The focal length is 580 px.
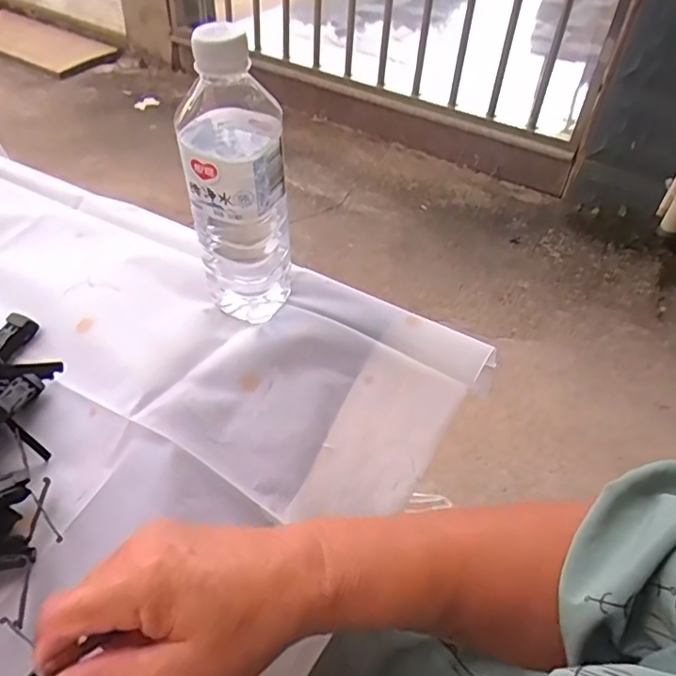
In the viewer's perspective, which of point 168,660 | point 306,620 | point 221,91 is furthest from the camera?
point 221,91

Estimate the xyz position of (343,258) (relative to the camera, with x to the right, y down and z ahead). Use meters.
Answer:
(0.013, -0.193, 1.410)

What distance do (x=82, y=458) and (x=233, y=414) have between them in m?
0.100

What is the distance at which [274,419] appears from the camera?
409 mm

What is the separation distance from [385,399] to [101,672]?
0.247 m

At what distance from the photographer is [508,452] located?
1.009m

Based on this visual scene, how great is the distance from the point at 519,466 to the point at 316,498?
2.307 ft

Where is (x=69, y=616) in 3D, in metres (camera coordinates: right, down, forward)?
(-0.107, 0.111, 0.231)

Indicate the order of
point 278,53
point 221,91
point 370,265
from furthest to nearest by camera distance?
point 278,53, point 370,265, point 221,91

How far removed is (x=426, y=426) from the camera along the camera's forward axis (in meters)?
0.413

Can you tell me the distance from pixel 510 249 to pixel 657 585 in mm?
1245

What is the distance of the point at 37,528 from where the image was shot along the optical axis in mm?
343

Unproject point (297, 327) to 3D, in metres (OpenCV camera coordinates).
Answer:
(-0.032, -0.009, 0.460)

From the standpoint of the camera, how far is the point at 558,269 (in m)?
1.384

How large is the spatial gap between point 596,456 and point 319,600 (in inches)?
34.79

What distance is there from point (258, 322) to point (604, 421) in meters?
0.830

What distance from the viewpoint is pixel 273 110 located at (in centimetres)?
38.2

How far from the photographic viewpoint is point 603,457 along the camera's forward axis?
1011 millimetres

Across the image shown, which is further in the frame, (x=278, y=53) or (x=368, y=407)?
(x=278, y=53)

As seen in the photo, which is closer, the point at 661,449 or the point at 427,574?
the point at 427,574

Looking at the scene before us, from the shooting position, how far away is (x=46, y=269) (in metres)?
0.483

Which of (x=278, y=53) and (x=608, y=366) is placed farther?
(x=278, y=53)

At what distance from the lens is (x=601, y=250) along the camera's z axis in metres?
1.446
